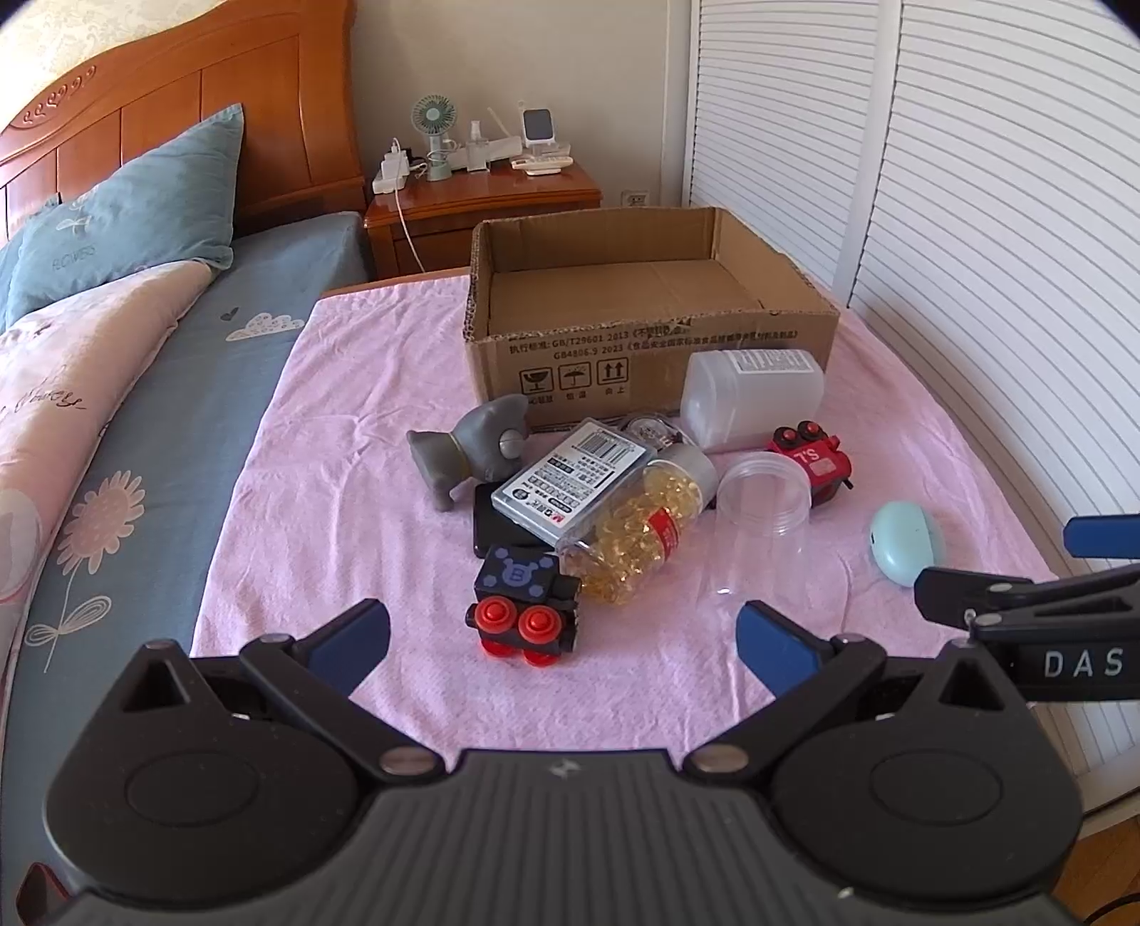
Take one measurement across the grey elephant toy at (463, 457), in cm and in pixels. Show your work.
True size ≈ 6.6 cm
Edges: (421, 473), (528, 434)
Apparent size = sqrt((528 - 421)^2 + (473 - 434)^2) = 114 px
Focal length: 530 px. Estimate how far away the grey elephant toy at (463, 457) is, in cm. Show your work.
Distance = focal length * true size / apparent size = 530 * 6.6 / 114 = 30.7 cm
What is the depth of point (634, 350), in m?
0.322
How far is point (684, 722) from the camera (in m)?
0.223
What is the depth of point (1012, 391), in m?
0.435
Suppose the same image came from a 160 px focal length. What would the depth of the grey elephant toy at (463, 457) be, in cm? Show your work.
Distance = focal length * true size / apparent size = 160 * 6.6 / 114 = 9.3 cm
